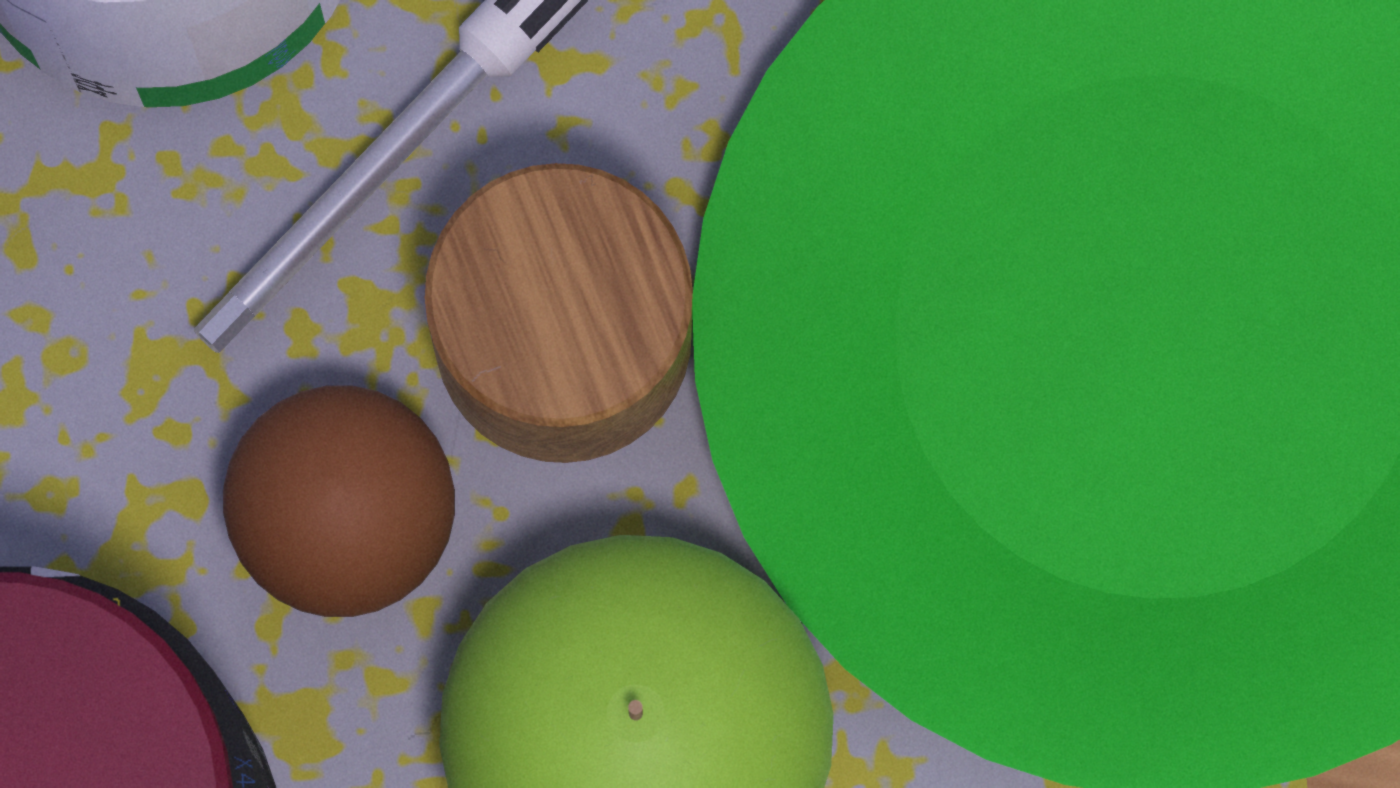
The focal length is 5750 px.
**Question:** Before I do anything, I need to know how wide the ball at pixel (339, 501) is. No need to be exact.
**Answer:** ~42 millimetres

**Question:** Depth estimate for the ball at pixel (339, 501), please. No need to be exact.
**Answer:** ~1040 millimetres

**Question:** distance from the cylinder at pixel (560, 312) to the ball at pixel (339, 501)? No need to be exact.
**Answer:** ~53 millimetres

